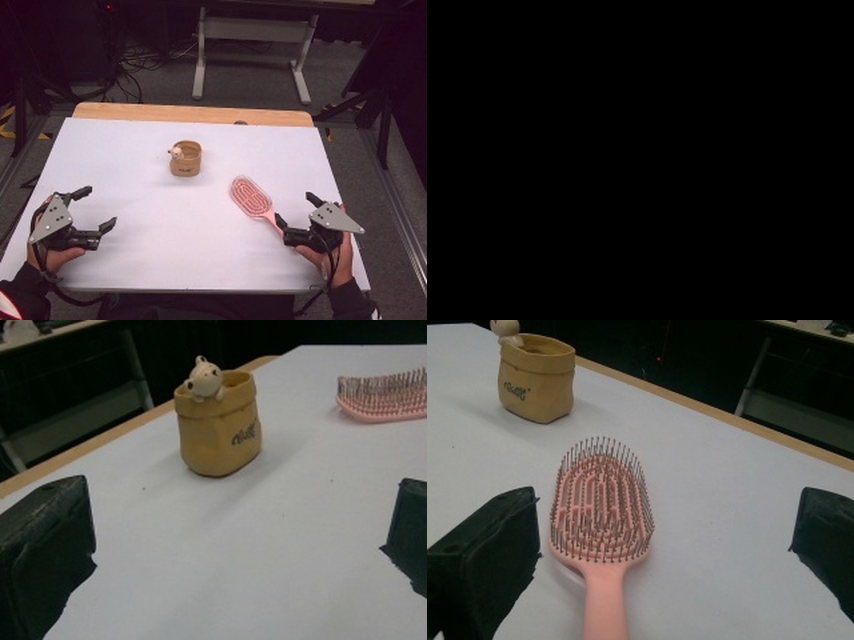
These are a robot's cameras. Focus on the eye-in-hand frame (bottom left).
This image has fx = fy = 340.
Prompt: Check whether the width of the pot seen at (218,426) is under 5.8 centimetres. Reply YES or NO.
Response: NO.

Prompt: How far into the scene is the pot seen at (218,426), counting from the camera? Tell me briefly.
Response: Looks like 29.6 centimetres.

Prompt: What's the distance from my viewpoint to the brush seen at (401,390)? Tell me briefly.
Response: Approximately 36.6 centimetres.

